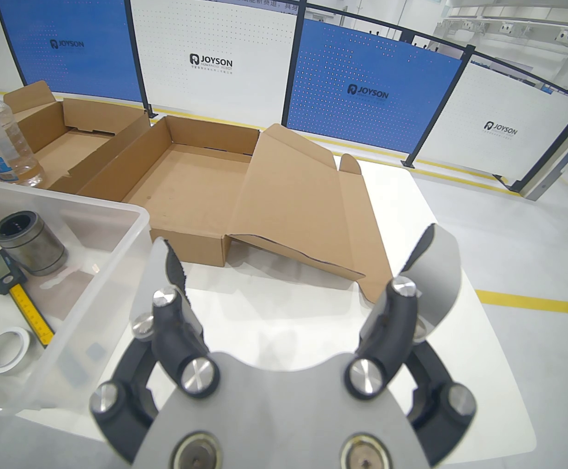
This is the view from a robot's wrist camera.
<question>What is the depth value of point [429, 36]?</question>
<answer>174.3 centimetres</answer>
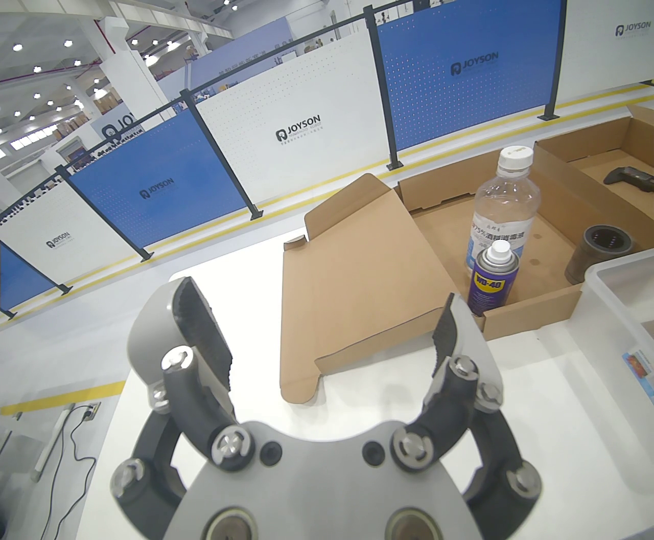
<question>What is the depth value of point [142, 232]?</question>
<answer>266.6 centimetres</answer>
